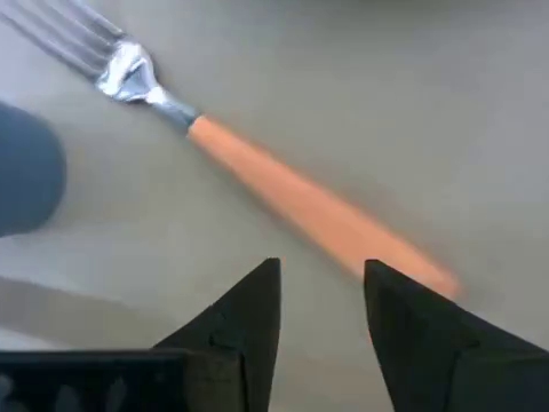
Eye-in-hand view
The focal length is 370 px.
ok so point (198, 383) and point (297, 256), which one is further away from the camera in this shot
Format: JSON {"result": "point (297, 256)"}
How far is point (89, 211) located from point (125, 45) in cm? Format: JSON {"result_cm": 8.0}
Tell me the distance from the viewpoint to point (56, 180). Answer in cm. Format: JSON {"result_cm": 17.7}
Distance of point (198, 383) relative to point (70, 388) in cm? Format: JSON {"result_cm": 1.2}
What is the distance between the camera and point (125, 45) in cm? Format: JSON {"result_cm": 17.6}
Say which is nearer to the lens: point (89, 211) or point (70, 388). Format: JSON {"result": "point (70, 388)"}
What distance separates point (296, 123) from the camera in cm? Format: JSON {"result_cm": 16.9}
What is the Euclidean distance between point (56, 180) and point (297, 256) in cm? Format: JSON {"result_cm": 11.9}
